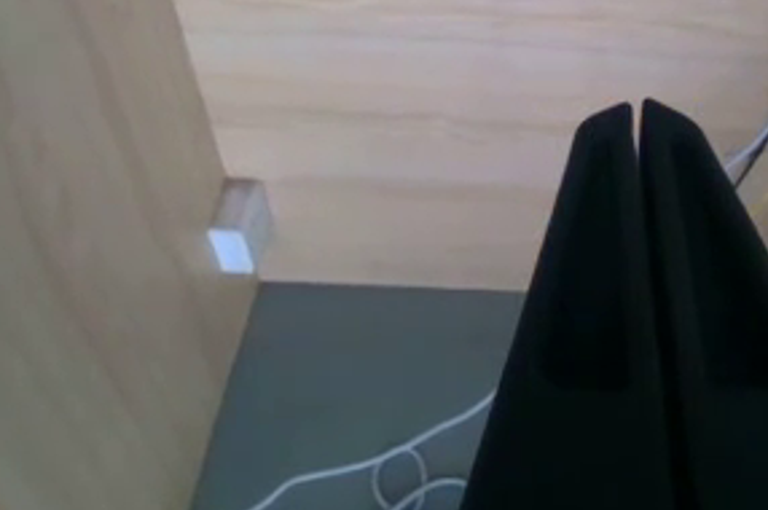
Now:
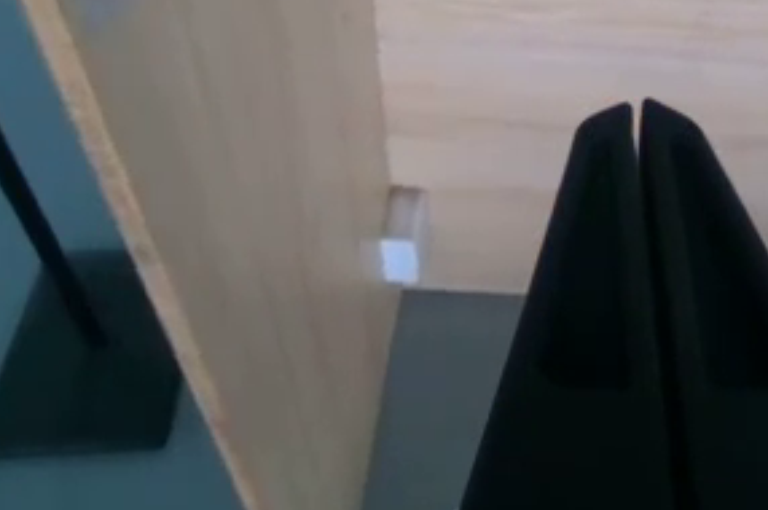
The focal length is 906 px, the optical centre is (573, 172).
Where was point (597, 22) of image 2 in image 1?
[395, 9]
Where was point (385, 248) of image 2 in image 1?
[214, 239]
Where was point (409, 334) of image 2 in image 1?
[262, 323]
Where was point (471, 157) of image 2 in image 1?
[301, 146]
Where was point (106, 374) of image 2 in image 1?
out of view
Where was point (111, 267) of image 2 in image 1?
out of view
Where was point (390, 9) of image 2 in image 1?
out of view
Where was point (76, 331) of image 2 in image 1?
out of view
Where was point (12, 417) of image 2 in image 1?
out of view
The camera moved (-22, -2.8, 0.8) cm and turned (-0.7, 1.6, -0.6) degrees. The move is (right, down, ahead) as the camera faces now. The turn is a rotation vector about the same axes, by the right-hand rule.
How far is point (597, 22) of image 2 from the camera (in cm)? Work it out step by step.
In image 1: (395, 9)
Lens distortion: small
With the camera's turn undone = (395, 9) rotated by (0.7, -1.6, 0.6) degrees = (370, -5)
Shift in x = 370 - 597 = -227 px
Pixels from centre = 370 - 573 = -203 px
Depth = (focal length * move right - pixels from centre * move ahead) / shift = (906 * (-22) - (-203) * 0.8) / (-227) = (-19932 - (-162.4)) / (-227) = -19769.6 / (-227) = 87.1 cm
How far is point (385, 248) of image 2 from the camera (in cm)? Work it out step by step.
In image 1: (214, 239)
Lens distortion: small
With the camera's turn undone = (214, 239) rotated by (0.7, -1.6, 0.6) degrees = (184, 225)
Shift in x = 184 - 385 = -201 px
Pixels from centre = 184 - 573 = -389 px
Depth = (focal length * move right - pixels from centre * move ahead) / shift = (906 * (-22) - (-389) * 0.8) / (-201) = (-19932 - (-311.2)) / (-201) = -19620.8 / (-201) = 97.6 cm
